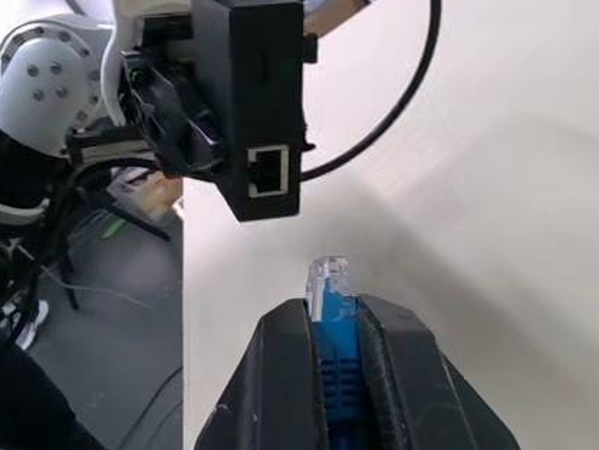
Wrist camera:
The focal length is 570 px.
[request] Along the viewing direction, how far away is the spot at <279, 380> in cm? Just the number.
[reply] 6.7
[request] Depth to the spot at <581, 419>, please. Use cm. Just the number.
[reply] 19.0
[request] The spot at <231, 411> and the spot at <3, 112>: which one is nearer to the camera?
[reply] spot at <231, 411>
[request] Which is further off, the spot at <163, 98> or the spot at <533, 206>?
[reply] spot at <533, 206>
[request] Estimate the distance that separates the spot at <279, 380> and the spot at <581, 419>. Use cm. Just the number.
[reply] 16.3
